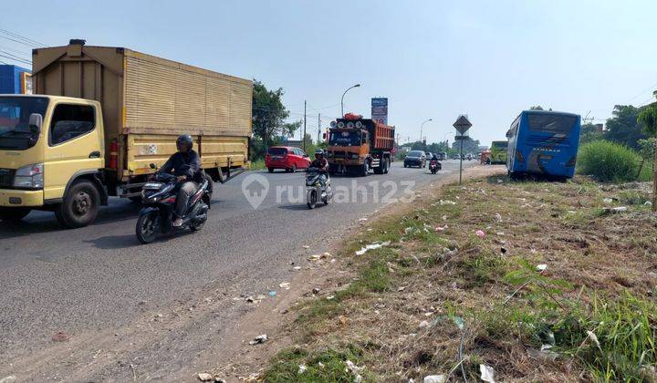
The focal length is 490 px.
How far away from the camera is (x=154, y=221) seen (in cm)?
799

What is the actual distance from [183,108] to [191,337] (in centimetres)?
779

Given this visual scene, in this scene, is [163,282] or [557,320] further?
[163,282]

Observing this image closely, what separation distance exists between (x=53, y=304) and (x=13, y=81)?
22689 mm

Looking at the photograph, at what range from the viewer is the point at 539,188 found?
631 inches

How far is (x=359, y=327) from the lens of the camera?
399cm

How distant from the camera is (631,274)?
510 cm

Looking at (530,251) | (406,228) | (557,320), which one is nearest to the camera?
(557,320)

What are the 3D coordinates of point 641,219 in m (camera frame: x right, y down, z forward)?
(5.05, 0.45, 7.93)

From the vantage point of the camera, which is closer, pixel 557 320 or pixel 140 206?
pixel 557 320

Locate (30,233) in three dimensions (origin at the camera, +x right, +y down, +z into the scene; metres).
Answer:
(-5.03, 0.72, 8.27)

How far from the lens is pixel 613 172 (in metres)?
22.6

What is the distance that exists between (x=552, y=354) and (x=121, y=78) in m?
8.84

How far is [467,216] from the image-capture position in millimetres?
9773

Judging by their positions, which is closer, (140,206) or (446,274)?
(446,274)

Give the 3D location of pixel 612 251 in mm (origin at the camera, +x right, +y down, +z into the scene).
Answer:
(3681, 774, 6352)

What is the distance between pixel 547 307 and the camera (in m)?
3.67

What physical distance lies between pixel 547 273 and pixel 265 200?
381 inches

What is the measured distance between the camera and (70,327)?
172 inches

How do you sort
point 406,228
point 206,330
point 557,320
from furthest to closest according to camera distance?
point 406,228 → point 206,330 → point 557,320

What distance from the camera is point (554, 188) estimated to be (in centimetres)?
1599

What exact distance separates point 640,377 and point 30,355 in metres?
4.20

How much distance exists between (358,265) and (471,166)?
44054 millimetres
